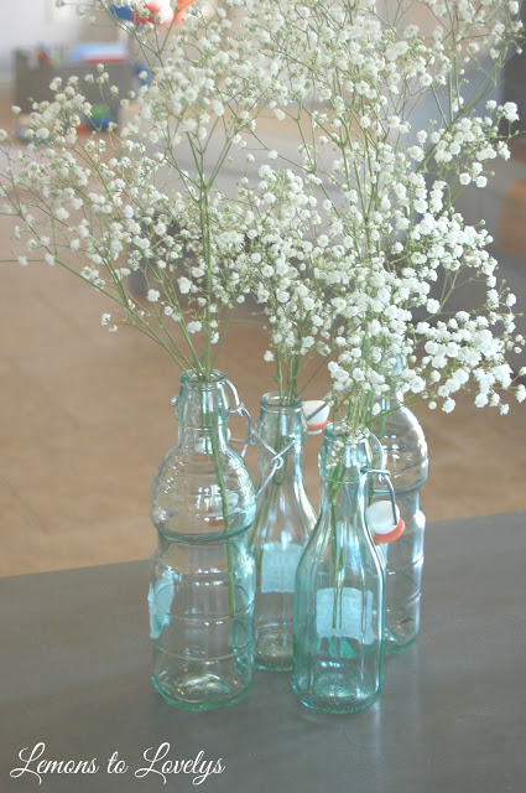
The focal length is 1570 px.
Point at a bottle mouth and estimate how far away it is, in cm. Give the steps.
Location: (345, 434)
Opposite edges: (323, 430), (370, 438)
Span in the image = √((370 − 323)² + (438 − 430)²) = 48 px
Physical span ≈ 3.0 cm
Distance = focal length × physical span / span in the image = 1570 × 3.0 / 48 = 98.1 cm
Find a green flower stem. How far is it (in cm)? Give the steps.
Location: (223, 506)
Opposite edges: (208, 411), (233, 615)
Span in the image = √((233 − 208)² + (615 − 411)²) = 206 px
Physical span ≈ 13.2 cm
Distance = focal length × physical span / span in the image = 1570 × 13.2 / 206 = 100.6 cm
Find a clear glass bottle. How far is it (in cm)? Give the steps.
Location: (203, 558)
Opposite edges: (201, 709), (213, 372)
Span in the image = √((213 − 201)² + (709 − 372)²) = 337 px
Physical span ≈ 22.6 cm
Distance = focal length × physical span / span in the image = 1570 × 22.6 / 337 = 105.3 cm
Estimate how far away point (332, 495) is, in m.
1.018
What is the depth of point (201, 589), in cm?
106.0
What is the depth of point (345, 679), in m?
1.069
